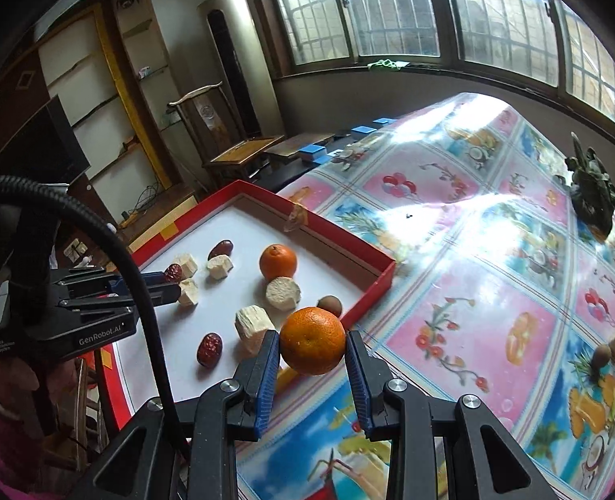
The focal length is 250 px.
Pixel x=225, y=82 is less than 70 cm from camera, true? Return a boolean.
false
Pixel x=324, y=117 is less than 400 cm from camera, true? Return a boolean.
true
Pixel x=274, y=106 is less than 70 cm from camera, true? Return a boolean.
false
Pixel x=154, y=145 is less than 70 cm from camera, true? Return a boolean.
false
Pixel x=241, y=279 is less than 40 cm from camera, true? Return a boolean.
true
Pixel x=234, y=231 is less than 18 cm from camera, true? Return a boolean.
false
